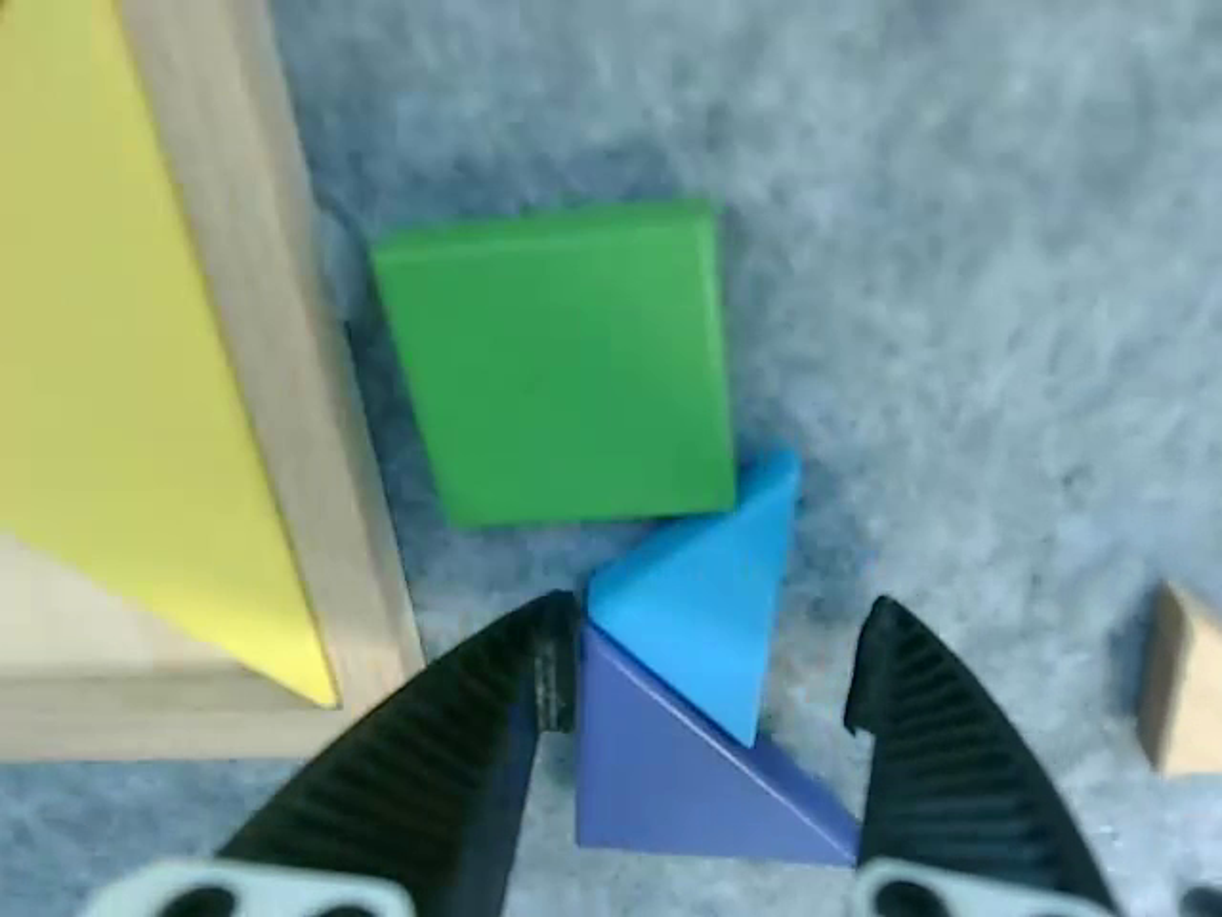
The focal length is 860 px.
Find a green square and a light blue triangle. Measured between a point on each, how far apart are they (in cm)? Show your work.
Green square: pixel (556, 365), depth: about 9.3 cm
Light blue triangle: pixel (697, 583), depth: about 11.1 cm
Gap in the image plane: about 3.1 cm
Depth gap = 11.1 - 9.3 = 1.8 cm
Straight-line distance = sqrt(gap in the image plane^2 + depth gap^2) = sqrt(3.1^2 + 1.8^2) = 3.6 cm
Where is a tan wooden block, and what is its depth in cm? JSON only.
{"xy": [1182, 677], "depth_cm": 11.9}
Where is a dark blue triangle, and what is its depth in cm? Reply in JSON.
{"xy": [688, 784], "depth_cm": 12.9}
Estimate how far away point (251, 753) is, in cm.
12.8
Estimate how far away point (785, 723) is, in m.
0.14
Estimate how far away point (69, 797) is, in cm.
14.7
